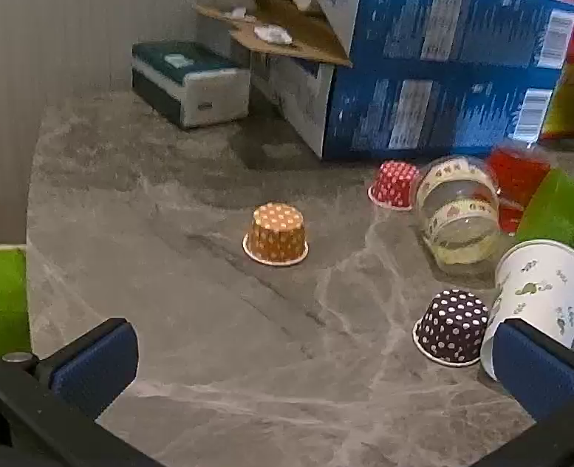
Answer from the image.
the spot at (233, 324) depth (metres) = 0.36
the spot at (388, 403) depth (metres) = 0.31
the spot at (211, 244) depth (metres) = 0.43
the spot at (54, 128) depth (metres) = 0.58
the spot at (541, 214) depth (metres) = 0.41
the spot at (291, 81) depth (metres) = 0.61
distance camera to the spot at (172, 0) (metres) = 0.67
